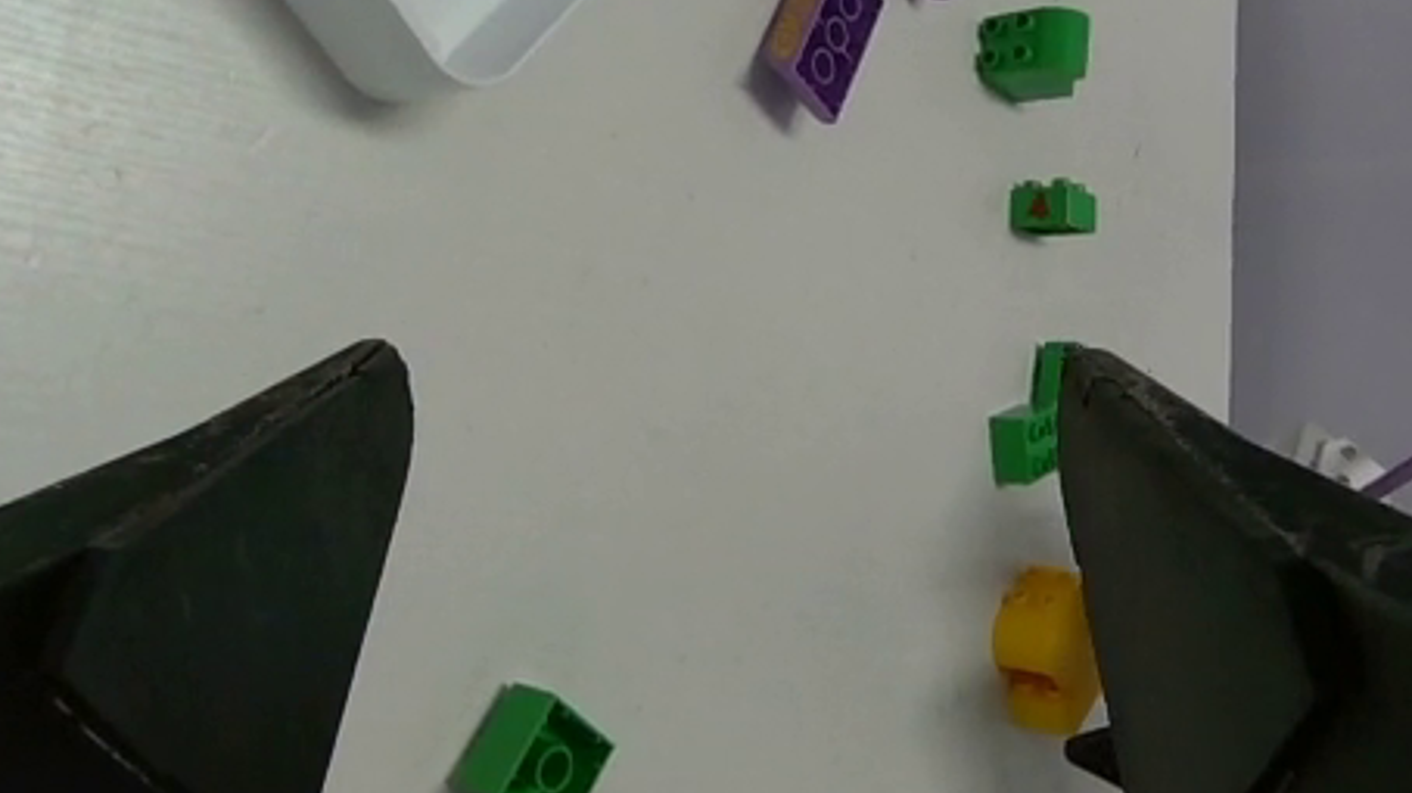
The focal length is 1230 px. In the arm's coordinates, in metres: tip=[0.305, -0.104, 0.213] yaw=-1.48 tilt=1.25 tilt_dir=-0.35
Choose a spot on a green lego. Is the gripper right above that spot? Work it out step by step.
Green lego: at (530, 766)
Spot straight below the gripper: (53, 389)
Offset right in the picture ~ 0.127 m
Offset up in the picture ~ -0.103 m
Picture right, in the arm's axes = (cos(yaw), sin(yaw)) = (cos(-1.48), sin(-1.48)) = (0.091, -0.996)
Picture up, in the arm's axes = (-sin(yaw), cos(yaw)) = (0.996, 0.091)
Move = offset right * picture right + offset up * picture up = 0.127 * (0.091, -0.996) + (-0.103) * (0.996, 0.091) = (-0.091, -0.136) m
New position = tip + move = (0.305, -0.104) + (-0.091, -0.136) = (0.214, -0.240) m
Length of the move = sqrt((-0.091)**2 + (-0.136)**2) = 0.164 m
Lined up (within 0.02 m)? 0.164 >= 0.02, so no
